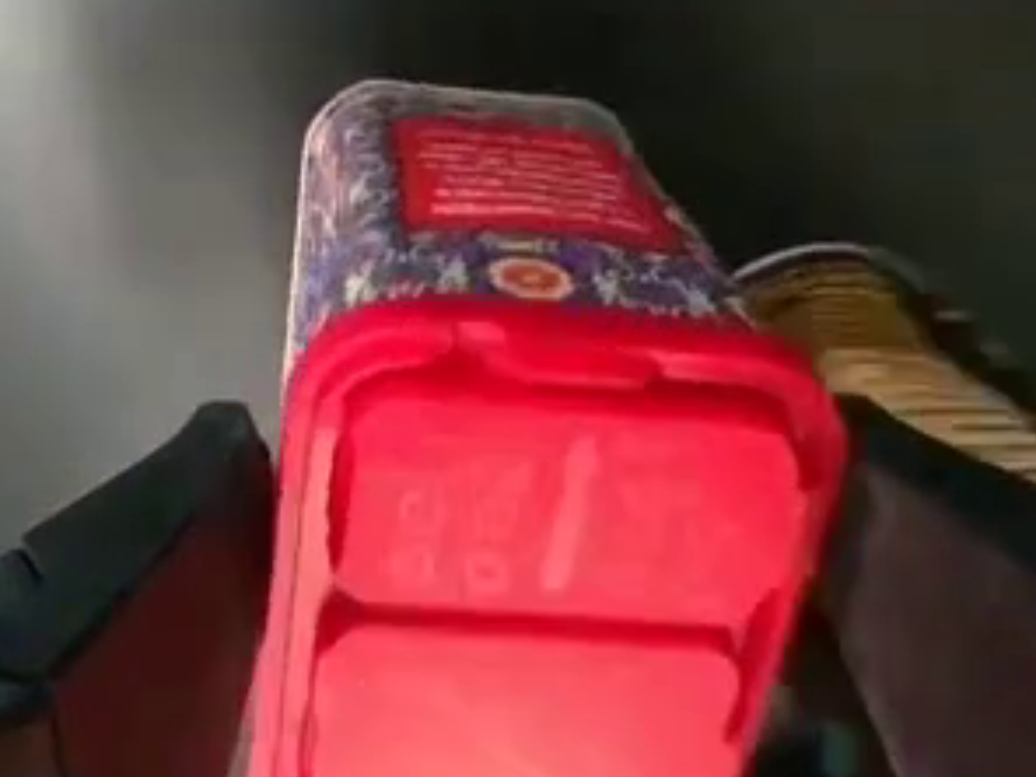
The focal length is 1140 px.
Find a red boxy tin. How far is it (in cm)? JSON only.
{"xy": [565, 446], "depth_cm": 8.2}
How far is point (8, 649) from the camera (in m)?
0.061
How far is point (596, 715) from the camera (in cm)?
9.2
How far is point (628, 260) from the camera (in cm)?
9.8
